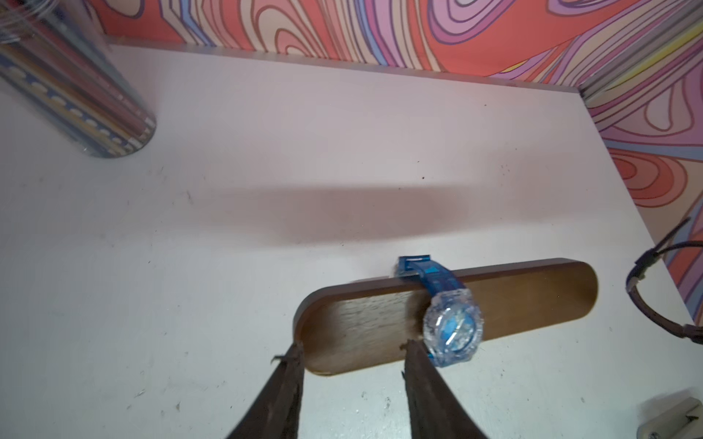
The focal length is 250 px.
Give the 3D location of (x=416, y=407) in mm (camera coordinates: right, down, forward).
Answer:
(19, 54, 73)

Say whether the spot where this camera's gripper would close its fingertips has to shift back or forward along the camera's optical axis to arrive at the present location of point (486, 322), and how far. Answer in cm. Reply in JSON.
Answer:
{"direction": "forward", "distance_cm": 7.4}

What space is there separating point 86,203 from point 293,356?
0.320 meters

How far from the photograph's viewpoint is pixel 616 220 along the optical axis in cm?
47.7

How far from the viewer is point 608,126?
60.1cm

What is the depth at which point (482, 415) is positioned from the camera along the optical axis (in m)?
0.298

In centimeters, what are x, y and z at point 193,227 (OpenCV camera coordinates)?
(-18.1, 1.3, 28.0)

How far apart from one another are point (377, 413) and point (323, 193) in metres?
0.250

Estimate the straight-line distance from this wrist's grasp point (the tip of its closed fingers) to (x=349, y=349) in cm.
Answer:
5.2

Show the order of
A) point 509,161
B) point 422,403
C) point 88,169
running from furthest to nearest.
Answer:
1. point 509,161
2. point 88,169
3. point 422,403

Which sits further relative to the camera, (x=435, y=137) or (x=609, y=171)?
(x=609, y=171)

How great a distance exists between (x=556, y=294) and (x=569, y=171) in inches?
16.84

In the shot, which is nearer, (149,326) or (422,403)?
(422,403)

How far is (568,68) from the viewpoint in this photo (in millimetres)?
565

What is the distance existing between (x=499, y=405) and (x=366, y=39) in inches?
21.34

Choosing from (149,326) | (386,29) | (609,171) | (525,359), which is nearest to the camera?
(149,326)

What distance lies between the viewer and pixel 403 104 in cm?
42.6

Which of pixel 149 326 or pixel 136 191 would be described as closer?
pixel 149 326

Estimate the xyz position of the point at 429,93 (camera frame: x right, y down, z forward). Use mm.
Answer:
(141, -210, 451)

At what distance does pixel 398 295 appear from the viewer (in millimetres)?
150

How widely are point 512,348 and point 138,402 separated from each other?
0.429 metres

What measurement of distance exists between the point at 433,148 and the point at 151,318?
0.427m

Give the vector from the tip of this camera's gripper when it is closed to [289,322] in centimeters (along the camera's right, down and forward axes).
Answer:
(-7.1, 6.1, 18.0)

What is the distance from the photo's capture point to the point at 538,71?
0.557m

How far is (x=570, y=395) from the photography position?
0.336 meters

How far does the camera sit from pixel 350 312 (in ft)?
0.465

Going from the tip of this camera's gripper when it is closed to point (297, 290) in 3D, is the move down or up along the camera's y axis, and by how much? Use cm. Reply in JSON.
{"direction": "down", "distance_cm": 3.2}
